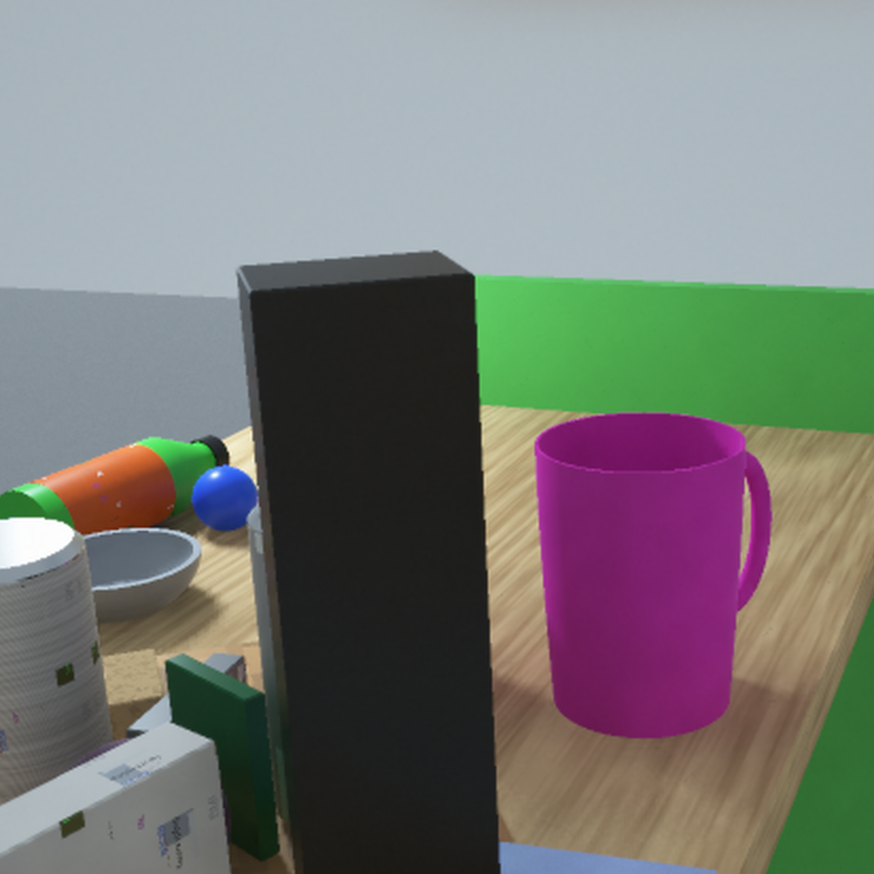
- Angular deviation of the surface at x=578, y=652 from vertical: 3 degrees
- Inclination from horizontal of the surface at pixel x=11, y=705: 90 degrees
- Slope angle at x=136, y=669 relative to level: 0 degrees
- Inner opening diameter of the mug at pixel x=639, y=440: 92 millimeters
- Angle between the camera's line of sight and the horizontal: 16 degrees
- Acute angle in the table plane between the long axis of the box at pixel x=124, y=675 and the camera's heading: 15 degrees
